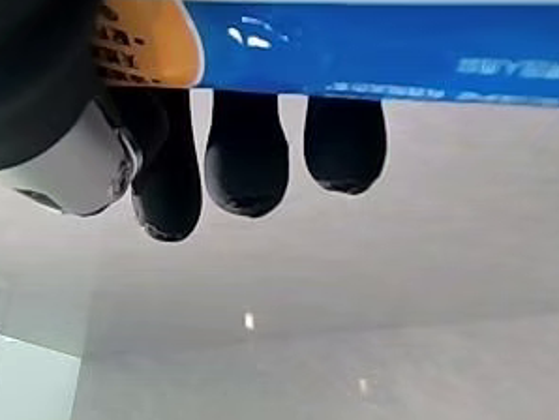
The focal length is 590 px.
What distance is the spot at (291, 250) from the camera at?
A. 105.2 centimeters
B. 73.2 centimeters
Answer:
A. 105.2 centimeters
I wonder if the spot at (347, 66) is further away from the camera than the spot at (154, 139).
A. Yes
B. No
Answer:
B. No
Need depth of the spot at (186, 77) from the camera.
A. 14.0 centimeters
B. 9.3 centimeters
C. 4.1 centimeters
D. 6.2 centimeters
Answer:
B. 9.3 centimeters
